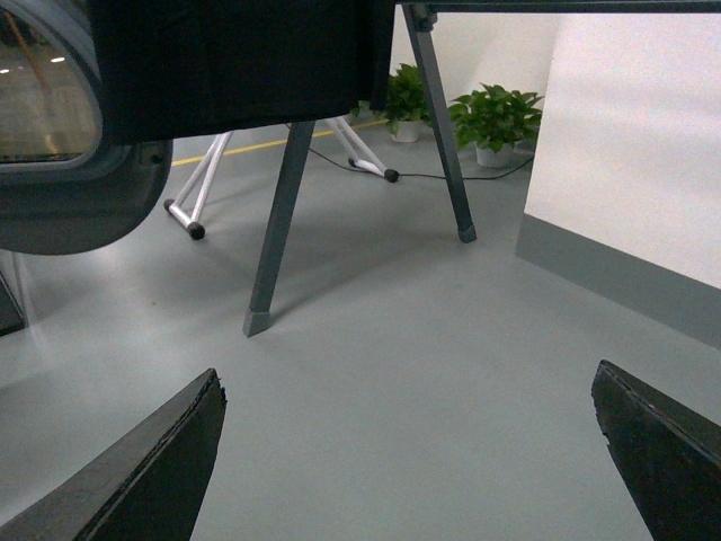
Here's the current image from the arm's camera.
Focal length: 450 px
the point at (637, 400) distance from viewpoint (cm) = 8.4
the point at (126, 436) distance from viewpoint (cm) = 7.5
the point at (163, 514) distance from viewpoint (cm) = 7.6
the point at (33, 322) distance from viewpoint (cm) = 100.2
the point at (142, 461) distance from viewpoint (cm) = 7.1
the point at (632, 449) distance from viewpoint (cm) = 8.6
